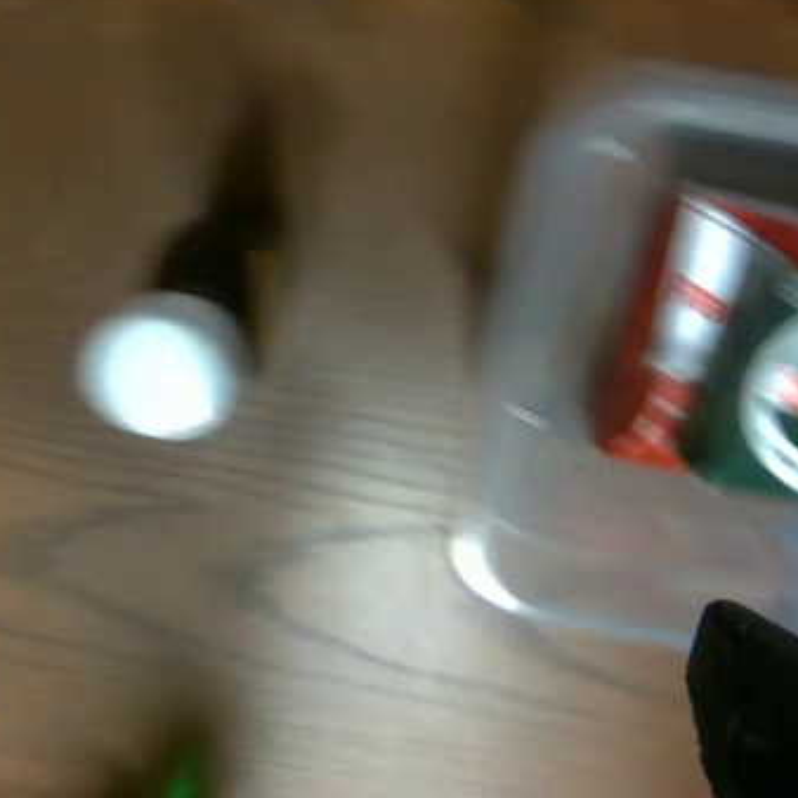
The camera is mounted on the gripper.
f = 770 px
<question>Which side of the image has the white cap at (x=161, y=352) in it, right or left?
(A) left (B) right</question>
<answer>(A)</answer>
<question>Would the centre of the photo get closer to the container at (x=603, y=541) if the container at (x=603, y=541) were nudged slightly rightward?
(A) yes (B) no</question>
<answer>(B)</answer>
